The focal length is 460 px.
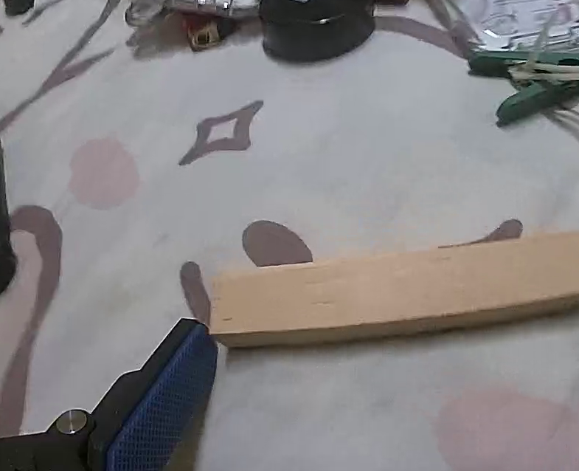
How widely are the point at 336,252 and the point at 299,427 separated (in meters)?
0.048

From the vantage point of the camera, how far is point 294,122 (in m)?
0.155

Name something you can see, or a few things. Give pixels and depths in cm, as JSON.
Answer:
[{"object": "wooden block", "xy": [406, 295], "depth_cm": 10.3}, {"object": "black round tin", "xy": [318, 18], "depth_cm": 16.1}]

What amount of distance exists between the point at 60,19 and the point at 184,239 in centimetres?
23.8

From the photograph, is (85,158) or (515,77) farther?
(85,158)

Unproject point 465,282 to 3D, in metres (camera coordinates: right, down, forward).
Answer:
(0.041, 0.011, 0.101)

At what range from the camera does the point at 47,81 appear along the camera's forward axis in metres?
0.222

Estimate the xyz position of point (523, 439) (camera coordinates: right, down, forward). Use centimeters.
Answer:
(5.1, 4.9, 8.8)

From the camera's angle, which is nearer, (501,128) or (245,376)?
(245,376)

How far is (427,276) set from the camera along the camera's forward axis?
4.10 inches

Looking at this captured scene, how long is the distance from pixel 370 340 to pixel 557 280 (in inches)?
1.91

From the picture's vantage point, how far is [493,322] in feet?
0.343

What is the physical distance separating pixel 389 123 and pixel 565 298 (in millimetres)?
81

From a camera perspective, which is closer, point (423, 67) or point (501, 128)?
point (501, 128)

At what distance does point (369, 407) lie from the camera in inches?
4.04

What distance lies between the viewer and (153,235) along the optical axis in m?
0.144

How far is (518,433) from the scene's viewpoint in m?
0.089

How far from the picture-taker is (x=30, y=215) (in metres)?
0.166
